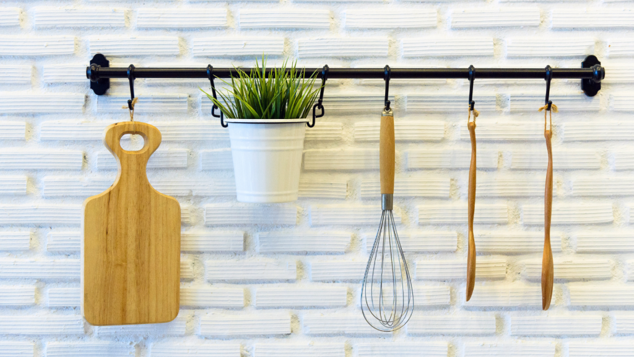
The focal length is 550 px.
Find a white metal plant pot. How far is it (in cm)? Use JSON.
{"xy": [267, 158], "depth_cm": 72.3}
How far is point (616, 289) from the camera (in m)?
0.826
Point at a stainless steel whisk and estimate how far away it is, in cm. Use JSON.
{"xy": [387, 251], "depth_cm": 83.1}
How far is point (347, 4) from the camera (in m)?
0.813
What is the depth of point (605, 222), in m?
0.823
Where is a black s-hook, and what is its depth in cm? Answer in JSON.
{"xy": [320, 97], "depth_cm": 77.1}
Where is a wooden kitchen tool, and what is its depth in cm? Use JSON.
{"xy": [130, 241], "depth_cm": 77.7}
